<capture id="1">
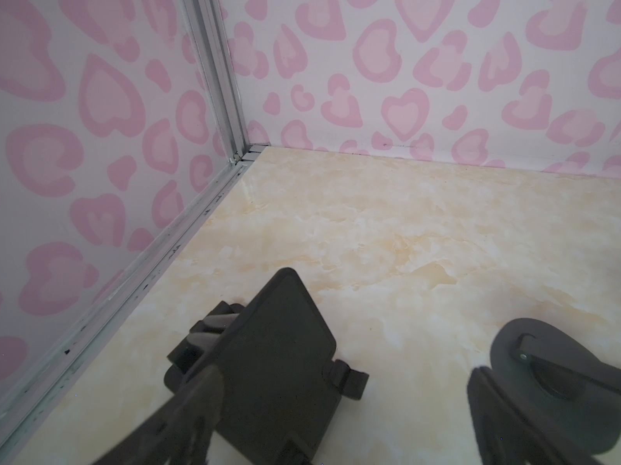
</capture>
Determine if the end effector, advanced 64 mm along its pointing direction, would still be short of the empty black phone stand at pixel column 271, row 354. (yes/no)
no
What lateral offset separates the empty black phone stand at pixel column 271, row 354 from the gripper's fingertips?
left by 34 mm
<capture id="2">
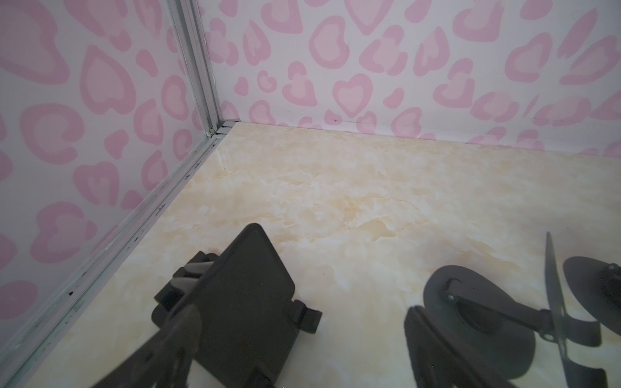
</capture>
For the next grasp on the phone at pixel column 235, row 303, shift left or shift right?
left
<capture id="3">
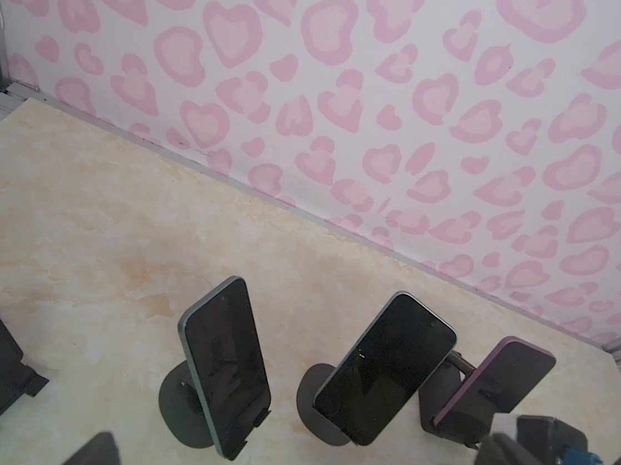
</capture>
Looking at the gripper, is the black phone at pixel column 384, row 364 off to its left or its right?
right
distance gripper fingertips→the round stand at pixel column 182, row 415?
315 mm
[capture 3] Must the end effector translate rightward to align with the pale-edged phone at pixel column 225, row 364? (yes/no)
no
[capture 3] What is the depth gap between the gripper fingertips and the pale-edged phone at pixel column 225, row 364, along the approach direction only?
179 mm
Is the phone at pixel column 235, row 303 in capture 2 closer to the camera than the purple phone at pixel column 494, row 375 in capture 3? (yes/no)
yes
